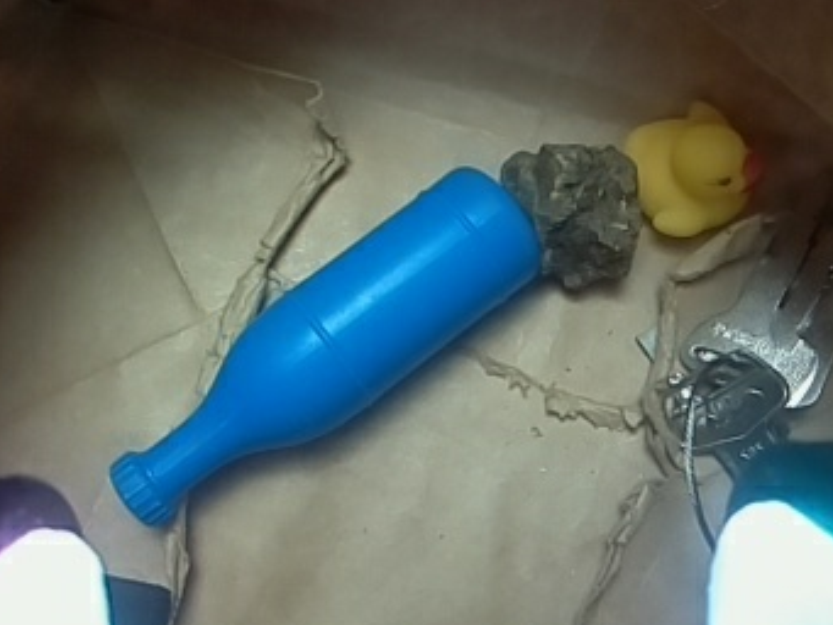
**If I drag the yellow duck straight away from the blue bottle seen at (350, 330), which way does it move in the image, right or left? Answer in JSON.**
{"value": "right"}

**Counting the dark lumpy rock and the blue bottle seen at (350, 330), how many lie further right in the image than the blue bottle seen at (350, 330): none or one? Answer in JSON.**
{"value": "one"}

